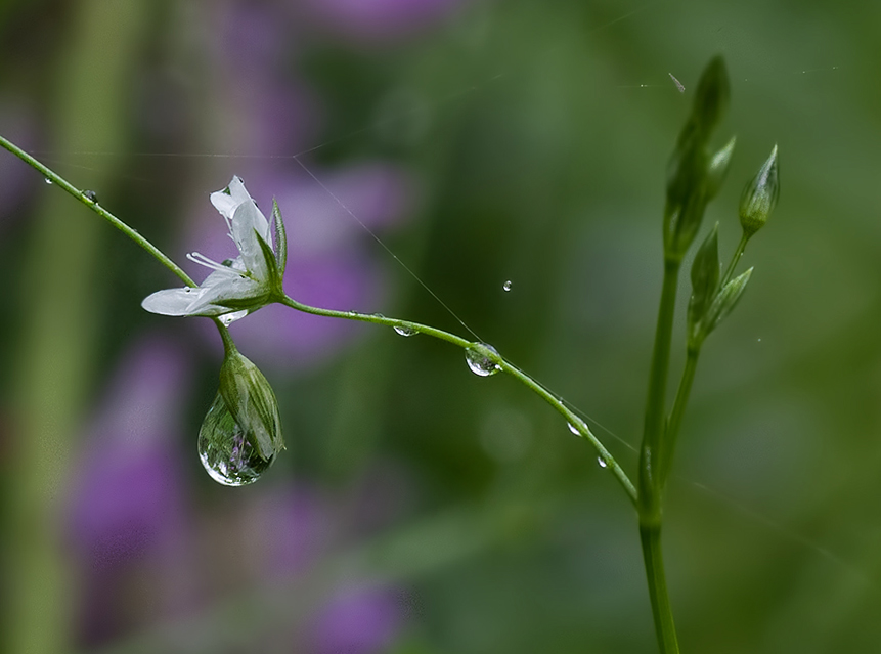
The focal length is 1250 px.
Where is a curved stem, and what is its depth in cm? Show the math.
Position in the image: (501, 366)
Edge pixels: (287, 296), (636, 495)
Apparent size = √((636 - 287)² + (495 - 296)²) = 402 px
Actual size ≈ 1.7 cm
Depth = focal length · actual size / apparent size = 1250 · 1.7 / 402 = 5.3 cm
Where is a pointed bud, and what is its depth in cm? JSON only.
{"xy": [252, 403], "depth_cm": 5.7}
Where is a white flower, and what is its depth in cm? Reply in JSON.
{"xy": [235, 272], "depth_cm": 5.6}
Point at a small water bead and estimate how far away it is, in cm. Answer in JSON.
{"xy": [228, 448], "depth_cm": 5.8}
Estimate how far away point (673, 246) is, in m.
0.047
